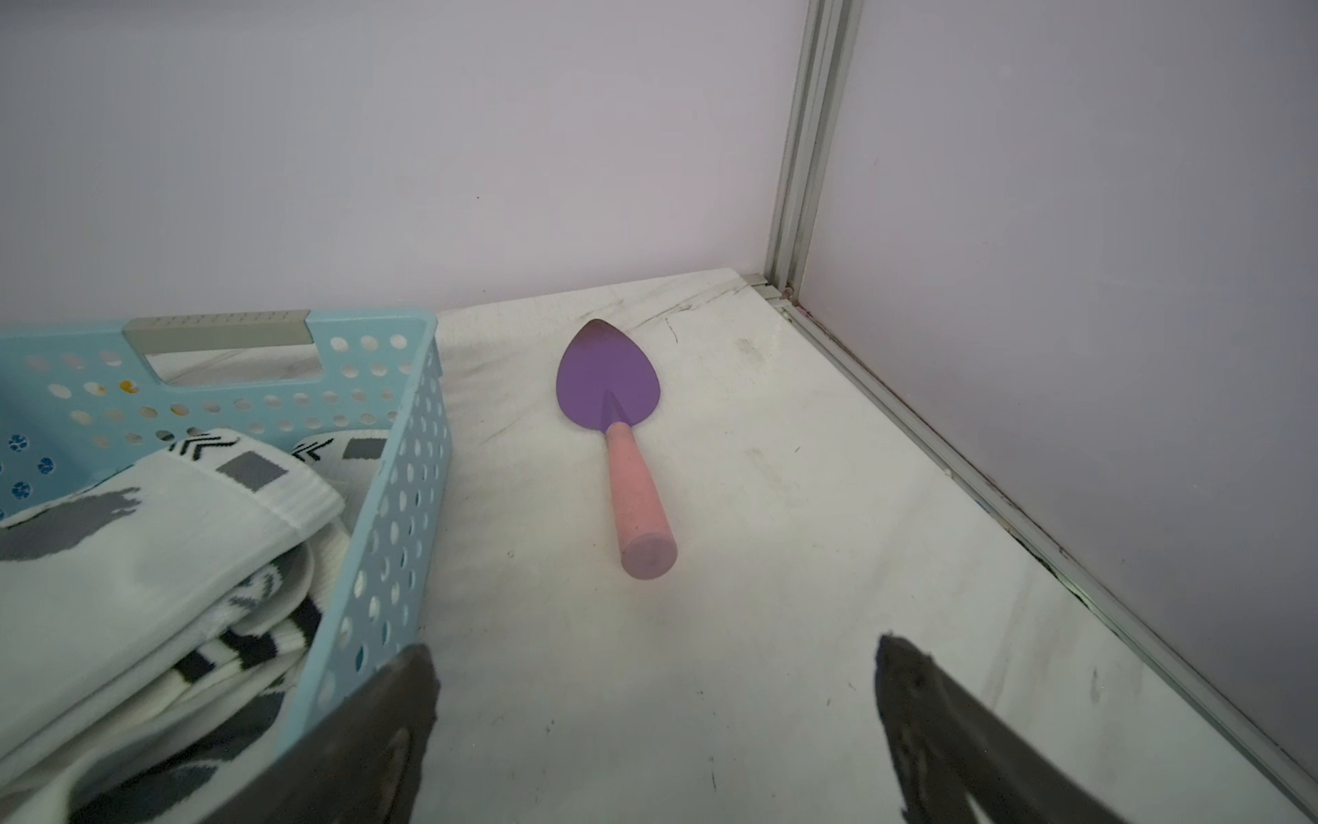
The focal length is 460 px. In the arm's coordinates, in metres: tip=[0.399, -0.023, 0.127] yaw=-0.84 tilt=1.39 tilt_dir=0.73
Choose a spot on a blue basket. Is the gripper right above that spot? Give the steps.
Blue basket: pixel (382, 367)
Spot straight below the gripper: (647, 823)
Error right in the picture ≈ -0.150 m
Error up in the picture ≈ 0.167 m
Picture right, in the arm's axes = (cos(yaw), sin(yaw)) = (cos(-0.84), sin(-0.84)) = (0.667, -0.745)
Picture up, in the arm's axes = (-sin(yaw), cos(yaw)) = (0.745, 0.667)
Move = error right × picture right + error up × picture up = -0.150 × (0.667, -0.745) + 0.167 × (0.745, 0.667) = (0.024, 0.223) m
New position = tip + move = (0.399, -0.023) + (0.024, 0.223) = (0.423, 0.200) m
Distance to move = √(0.024² + 0.223²) = 0.224 m
Lined up (within 0.02 m)? 0.224 ≥ 0.02, so no
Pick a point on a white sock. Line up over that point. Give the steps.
White sock: pixel (117, 559)
Spot straight below the gripper: (647, 823)
Error right in the picture ≈ -0.180 m
Error up in the picture ≈ 0.047 m
Picture right, in the arm's axes = (cos(yaw), sin(yaw)) = (cos(-0.84), sin(-0.84)) = (0.667, -0.745)
Picture up, in the arm's axes = (-sin(yaw), cos(yaw)) = (0.745, 0.667)
Move = error right × picture right + error up × picture up = -0.180 × (0.667, -0.745) + 0.047 × (0.745, 0.667) = (-0.085, 0.165) m
New position = tip + move = (0.399, -0.023) + (-0.085, 0.165) = (0.314, 0.142) m
Distance to move = √((-0.085)² + 0.165²) = 0.186 m
Lined up before the move (within 0.02 m)? 0.186 ≥ 0.02, so no
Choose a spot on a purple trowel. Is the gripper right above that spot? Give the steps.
Purple trowel: pixel (606, 373)
Spot straight below the gripper: (647, 823)
Error right in the picture ≈ -0.033 m
Error up in the picture ≈ 0.230 m
Picture right, in the arm's axes = (cos(yaw), sin(yaw)) = (cos(-0.84), sin(-0.84)) = (0.667, -0.745)
Picture up, in the arm's axes = (-sin(yaw), cos(yaw)) = (0.745, 0.667)
Move = error right × picture right + error up × picture up = -0.033 × (0.667, -0.745) + 0.230 × (0.745, 0.667) = (0.149, 0.178) m
New position = tip + move = (0.399, -0.023) + (0.149, 0.178) = (0.548, 0.155) m
Distance to move = √(0.149² + 0.178²) = 0.232 m
Lined up (within 0.02 m)? 0.232 ≥ 0.02, so no
